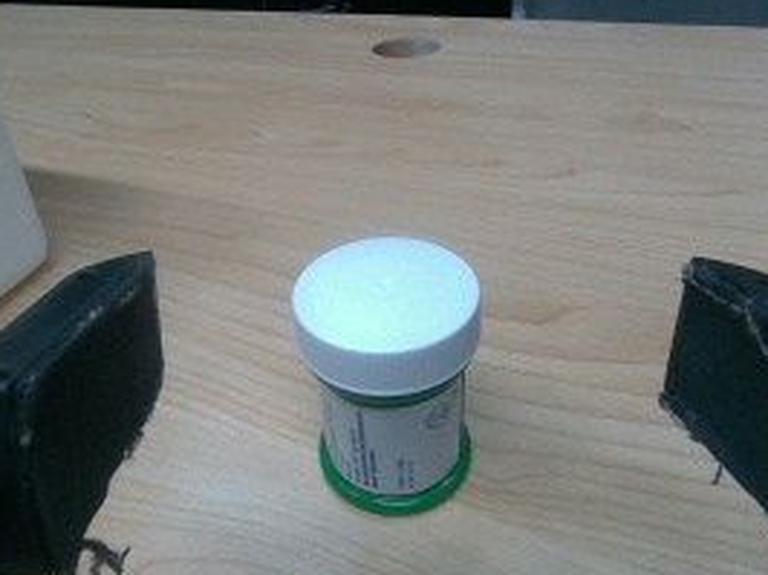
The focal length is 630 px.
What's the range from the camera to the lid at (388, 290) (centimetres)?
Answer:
13.4 centimetres.
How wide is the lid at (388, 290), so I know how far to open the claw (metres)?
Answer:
0.037 metres.
